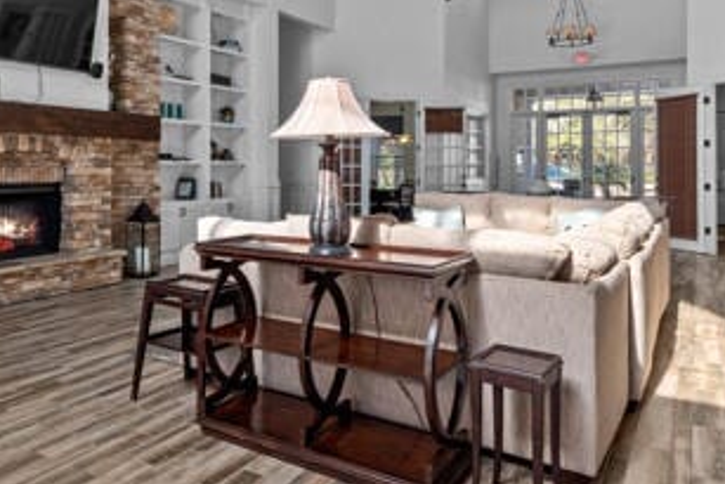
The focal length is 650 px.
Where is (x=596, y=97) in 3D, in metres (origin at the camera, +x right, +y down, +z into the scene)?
(3.87, -2.48, 11.25)

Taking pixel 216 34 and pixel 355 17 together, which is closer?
pixel 216 34

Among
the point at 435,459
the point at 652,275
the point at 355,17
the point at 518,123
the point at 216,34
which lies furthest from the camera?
the point at 518,123

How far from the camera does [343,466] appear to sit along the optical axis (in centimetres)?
241

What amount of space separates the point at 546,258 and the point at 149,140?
4.66 m

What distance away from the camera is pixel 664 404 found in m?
3.32

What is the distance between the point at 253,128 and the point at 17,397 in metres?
5.55

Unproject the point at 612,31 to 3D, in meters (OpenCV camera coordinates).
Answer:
(4.01, -3.46, 10.75)

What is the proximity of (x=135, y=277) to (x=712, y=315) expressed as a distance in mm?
4766

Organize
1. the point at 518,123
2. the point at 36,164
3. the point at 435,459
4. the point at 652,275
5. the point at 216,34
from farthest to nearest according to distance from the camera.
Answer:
the point at 518,123
the point at 216,34
the point at 36,164
the point at 652,275
the point at 435,459

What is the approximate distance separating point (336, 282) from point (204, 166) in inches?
195

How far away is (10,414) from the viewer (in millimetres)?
2800

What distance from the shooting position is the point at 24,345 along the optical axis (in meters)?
3.79

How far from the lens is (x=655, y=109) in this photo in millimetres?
9930

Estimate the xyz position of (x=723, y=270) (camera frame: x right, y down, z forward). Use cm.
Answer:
(365, 24, 722)

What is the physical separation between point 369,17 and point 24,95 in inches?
233

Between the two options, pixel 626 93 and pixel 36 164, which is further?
pixel 626 93

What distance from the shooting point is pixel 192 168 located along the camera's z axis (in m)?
7.46

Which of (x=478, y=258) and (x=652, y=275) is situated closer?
(x=478, y=258)

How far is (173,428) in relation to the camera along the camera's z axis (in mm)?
2751

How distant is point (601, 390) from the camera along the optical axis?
248 centimetres

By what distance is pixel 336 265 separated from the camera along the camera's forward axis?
2.40 metres

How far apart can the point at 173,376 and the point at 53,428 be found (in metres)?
0.74
